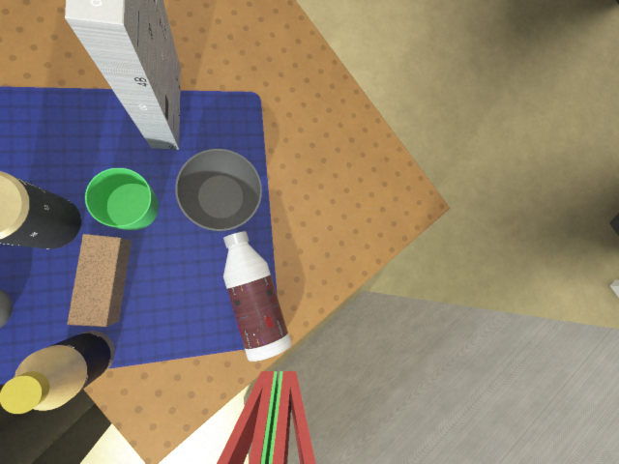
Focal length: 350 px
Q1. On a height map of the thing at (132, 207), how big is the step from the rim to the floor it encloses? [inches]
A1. 2.2 inches

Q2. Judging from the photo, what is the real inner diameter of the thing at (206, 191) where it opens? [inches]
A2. 3.9 inches

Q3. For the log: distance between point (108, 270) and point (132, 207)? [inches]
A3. 3.6 inches

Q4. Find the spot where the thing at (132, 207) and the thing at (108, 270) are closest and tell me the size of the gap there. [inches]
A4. 0.4 inches

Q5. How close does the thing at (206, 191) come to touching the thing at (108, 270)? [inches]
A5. 2.9 inches

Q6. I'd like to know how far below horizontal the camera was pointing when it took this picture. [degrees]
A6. 76 deg

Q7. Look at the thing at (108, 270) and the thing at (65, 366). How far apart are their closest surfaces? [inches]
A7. 0.5 inches

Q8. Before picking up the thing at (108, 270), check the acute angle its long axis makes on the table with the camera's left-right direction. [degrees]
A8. 85 deg

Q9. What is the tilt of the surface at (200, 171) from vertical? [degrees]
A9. 30 deg

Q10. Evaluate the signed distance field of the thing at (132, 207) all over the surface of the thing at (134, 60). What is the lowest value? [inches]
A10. 1.9 inches

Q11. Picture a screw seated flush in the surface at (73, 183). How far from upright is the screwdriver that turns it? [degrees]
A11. 0 deg

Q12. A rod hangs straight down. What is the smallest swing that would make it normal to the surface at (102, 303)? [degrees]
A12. 0 deg

